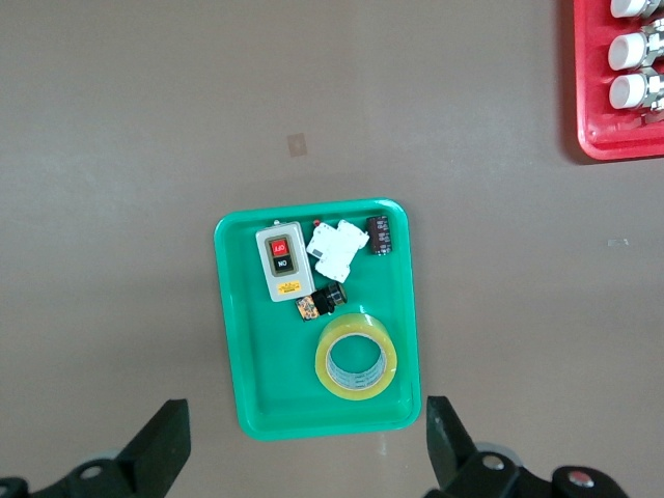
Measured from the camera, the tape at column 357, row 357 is 594mm away.
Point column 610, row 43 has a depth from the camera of 533mm.
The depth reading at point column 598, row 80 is 538mm.
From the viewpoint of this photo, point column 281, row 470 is 619mm away.
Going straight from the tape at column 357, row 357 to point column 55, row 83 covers 572mm.
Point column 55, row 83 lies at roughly 549mm from the camera.
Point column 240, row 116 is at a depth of 553mm.
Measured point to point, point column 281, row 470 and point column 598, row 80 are 723mm apart.
